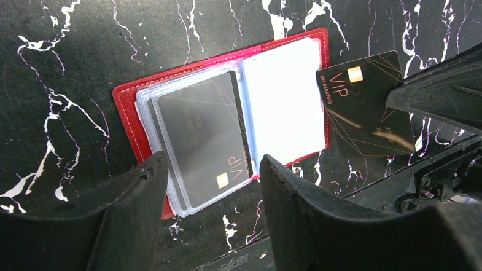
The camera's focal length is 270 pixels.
If the camera swivels sideways, in which direction, right or left, does the red card holder near <124, 92> get centred before it is lost?
(a) left
(b) right
a
Judging by the camera image, is 'the gripper is not to the left of the dark card near <356, 83>' true or false?
(a) false
(b) true
a
